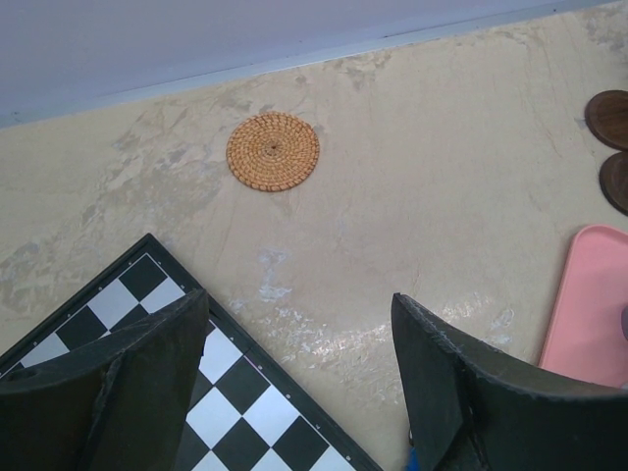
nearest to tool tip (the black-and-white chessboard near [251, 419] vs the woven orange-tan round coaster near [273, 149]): The black-and-white chessboard
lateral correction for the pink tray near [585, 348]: Right
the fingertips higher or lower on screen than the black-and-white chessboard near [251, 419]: Higher
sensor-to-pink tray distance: 37 cm
